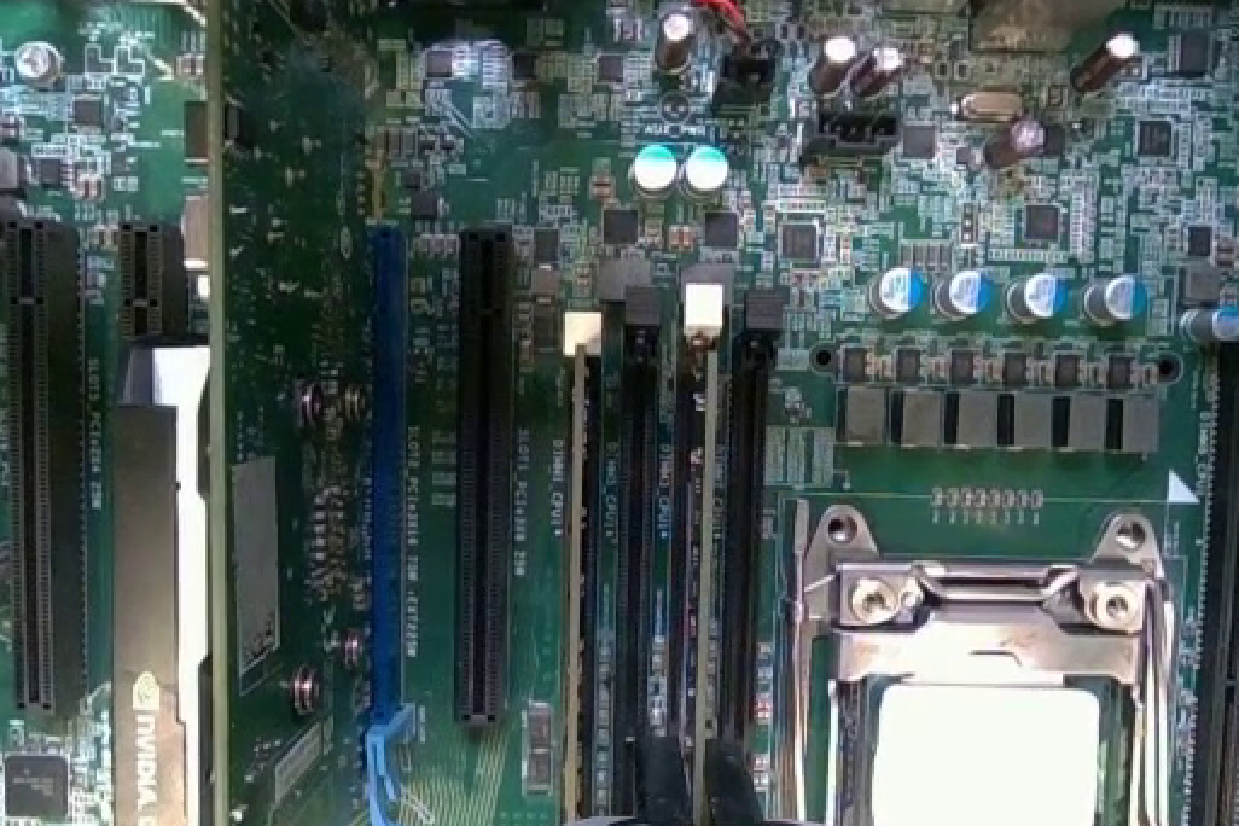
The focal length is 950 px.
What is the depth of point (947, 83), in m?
0.18
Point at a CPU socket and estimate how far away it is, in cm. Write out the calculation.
Pixel: (979, 699)
Edge pixels: (831, 705), (1172, 714)
Span in pixels = √((1172 − 831)² + (714 − 705)²) = 341 px
True span ≈ 6.6 cm
Distance from the camera = focal length × true span / span in pixels = 950 × 6.6 / 341 = 18.4 cm
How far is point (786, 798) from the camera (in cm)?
18.2
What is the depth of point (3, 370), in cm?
17.8
